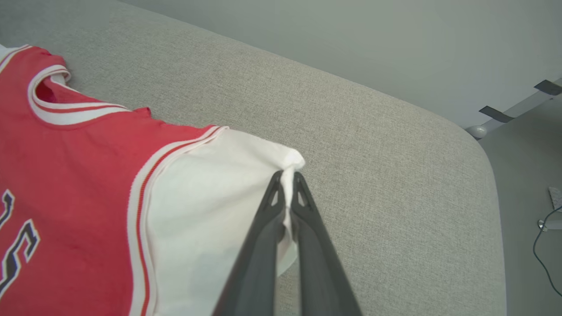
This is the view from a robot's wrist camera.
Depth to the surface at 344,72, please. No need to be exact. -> 49 centimeters
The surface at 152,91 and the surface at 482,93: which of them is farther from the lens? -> the surface at 482,93
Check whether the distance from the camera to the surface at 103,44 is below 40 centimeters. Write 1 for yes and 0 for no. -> 1
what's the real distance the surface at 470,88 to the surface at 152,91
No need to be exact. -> 55 centimeters
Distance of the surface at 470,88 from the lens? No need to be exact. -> 42 centimeters
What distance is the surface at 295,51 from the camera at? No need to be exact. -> 49 centimeters
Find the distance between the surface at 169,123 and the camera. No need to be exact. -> 21 centimeters
